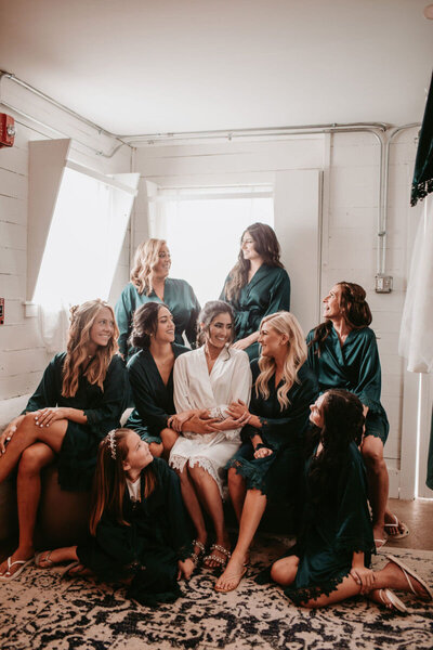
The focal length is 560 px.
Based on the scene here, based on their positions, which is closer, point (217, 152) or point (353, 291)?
point (353, 291)

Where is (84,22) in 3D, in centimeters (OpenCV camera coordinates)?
(-59, -135, 250)

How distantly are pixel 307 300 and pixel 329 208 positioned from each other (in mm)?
694

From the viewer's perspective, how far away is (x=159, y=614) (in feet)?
7.06

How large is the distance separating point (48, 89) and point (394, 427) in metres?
3.17

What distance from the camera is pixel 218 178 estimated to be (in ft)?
14.2

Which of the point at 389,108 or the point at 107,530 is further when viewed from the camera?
the point at 389,108

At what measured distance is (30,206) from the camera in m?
3.32

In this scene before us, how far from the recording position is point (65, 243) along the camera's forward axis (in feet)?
11.8

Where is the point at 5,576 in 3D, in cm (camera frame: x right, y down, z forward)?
(-91, 108, 241)

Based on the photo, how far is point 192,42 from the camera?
2699mm

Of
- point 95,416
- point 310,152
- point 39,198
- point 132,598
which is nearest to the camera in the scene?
point 132,598

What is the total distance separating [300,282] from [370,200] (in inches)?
30.2

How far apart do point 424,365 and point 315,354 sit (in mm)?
1506

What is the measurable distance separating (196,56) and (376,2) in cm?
94

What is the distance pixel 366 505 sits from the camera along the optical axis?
7.71ft

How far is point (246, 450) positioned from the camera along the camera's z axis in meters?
2.83

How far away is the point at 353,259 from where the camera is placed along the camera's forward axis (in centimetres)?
406

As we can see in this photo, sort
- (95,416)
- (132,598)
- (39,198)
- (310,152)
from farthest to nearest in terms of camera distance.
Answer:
(310,152) > (39,198) > (95,416) > (132,598)

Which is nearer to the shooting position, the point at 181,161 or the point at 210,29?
the point at 210,29

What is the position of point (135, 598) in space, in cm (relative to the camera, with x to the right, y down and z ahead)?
(-32, 110, 226)

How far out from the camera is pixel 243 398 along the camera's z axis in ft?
9.51

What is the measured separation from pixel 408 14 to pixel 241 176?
197cm
